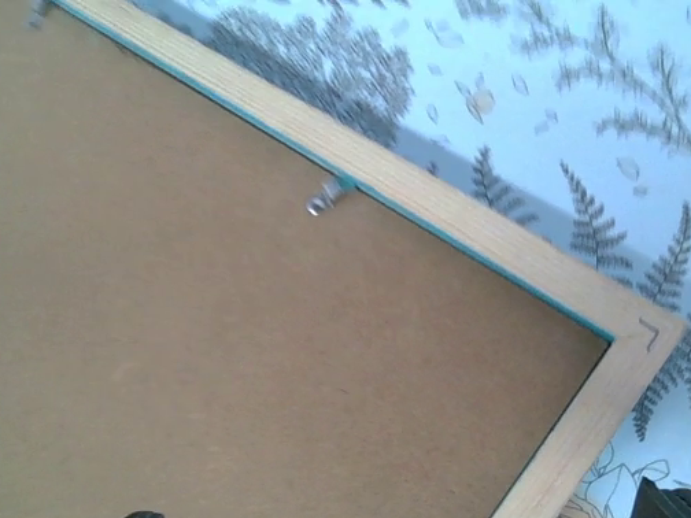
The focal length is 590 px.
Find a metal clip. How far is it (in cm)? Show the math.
Pixel: (339, 185)
Edge pixels: (308, 213), (346, 178)
Size in the image = √((346 - 308)² + (213 - 178)²) = 52 px
Real size ≈ 1.9 cm
Distance from the camera = focal length × real size / size in the image = 590 × 1.9 / 52 = 21.6 cm
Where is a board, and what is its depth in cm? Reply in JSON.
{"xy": [117, 341], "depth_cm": 23.5}
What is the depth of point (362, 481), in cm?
20.2
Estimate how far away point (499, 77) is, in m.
0.219
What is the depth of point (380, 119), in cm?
22.8
